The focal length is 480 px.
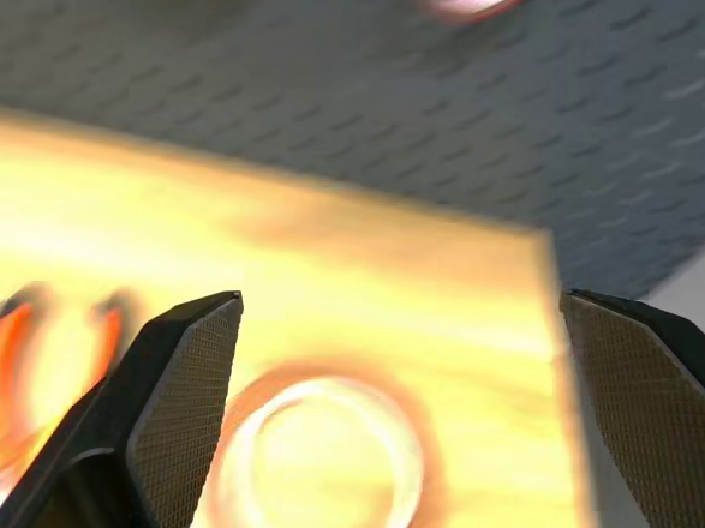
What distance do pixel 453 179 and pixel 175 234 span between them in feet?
0.609

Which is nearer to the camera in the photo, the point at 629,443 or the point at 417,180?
the point at 629,443

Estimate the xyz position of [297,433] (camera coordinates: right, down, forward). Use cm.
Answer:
(-2.8, 8.6, 23.9)

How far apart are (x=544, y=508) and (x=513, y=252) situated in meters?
0.172

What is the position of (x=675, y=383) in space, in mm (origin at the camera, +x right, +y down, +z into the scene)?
(47, 17, 67)

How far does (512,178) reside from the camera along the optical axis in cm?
32.0

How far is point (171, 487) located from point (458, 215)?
309 millimetres

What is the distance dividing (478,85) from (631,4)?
0.080 metres

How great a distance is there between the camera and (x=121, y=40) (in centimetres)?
26.4

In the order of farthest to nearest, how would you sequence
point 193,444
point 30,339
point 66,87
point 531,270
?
point 531,270 → point 66,87 → point 30,339 → point 193,444

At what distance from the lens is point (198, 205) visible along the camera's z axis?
1.019ft

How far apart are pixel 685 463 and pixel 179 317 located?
3.15 inches

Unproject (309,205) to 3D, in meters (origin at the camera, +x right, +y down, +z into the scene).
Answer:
(-0.030, -0.041, 0.331)

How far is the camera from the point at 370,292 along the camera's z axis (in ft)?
0.976

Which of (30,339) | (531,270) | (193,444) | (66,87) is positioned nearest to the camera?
(193,444)

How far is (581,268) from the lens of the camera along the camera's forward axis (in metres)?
0.391

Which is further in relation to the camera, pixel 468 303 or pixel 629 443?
pixel 468 303

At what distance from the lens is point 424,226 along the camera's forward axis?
34.3 centimetres

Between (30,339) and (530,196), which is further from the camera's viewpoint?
(530,196)

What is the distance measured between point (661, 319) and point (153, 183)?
1.000 ft

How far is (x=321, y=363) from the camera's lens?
0.263 m

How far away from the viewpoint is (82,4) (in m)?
0.250

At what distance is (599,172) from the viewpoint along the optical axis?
0.311 metres
